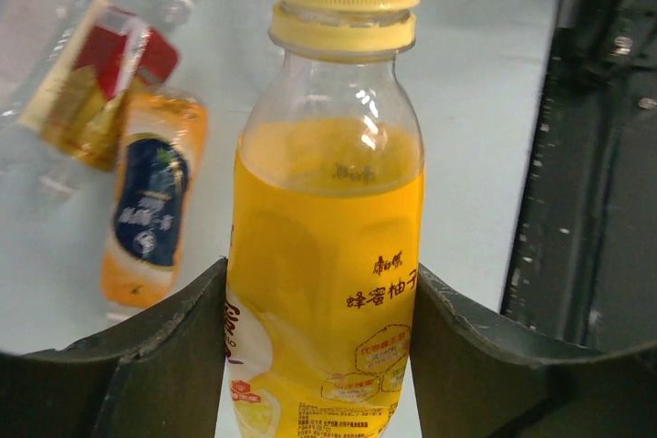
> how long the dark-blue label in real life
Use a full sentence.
The longest side of the dark-blue label is approximately 3.9 inches.
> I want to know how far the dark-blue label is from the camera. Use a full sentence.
The camera is separated from the dark-blue label by 12.6 inches.
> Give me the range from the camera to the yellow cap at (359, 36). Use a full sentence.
The yellow cap at (359, 36) has a depth from the camera of 2.9 inches.
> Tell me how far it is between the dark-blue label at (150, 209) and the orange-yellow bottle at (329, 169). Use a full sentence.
The direct distance between the dark-blue label at (150, 209) and the orange-yellow bottle at (329, 169) works out to 10.8 inches.
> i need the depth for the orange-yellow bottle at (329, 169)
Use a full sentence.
From the lens, the orange-yellow bottle at (329, 169) is about 3.4 inches away.
